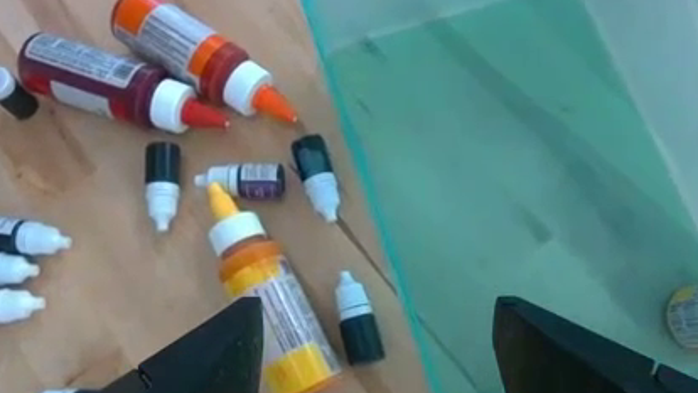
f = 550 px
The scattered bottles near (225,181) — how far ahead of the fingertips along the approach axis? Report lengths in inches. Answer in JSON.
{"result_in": 7.5}
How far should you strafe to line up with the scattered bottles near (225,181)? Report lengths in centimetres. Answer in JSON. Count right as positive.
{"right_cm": -7.2}
